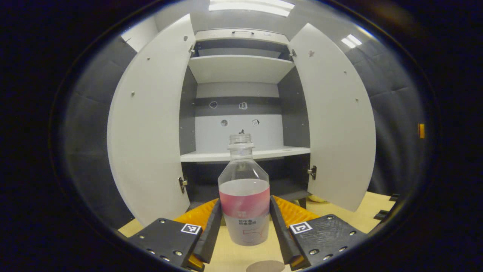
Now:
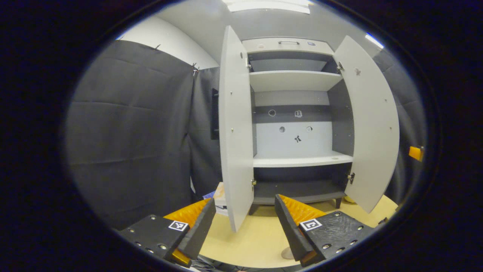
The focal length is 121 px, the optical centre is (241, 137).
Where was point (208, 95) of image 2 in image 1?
hidden
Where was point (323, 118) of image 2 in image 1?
[272, 110]
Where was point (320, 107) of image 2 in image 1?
[269, 99]
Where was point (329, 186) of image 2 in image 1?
[287, 186]
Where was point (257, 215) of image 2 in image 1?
hidden
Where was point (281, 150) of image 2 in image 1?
[223, 146]
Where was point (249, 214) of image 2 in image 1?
hidden
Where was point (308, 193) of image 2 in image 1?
hidden
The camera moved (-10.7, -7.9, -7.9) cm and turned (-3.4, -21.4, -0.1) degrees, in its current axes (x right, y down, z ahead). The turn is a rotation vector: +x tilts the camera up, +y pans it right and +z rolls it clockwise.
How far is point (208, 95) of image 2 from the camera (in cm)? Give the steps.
Match in image 1: hidden, so can't triangulate
Depth by eye ≈ 103.1 cm
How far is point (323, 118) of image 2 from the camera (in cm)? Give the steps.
Match in image 1: (272, 110)
Lens distortion: too large to triangulate
Depth by eye ≈ 66.1 cm
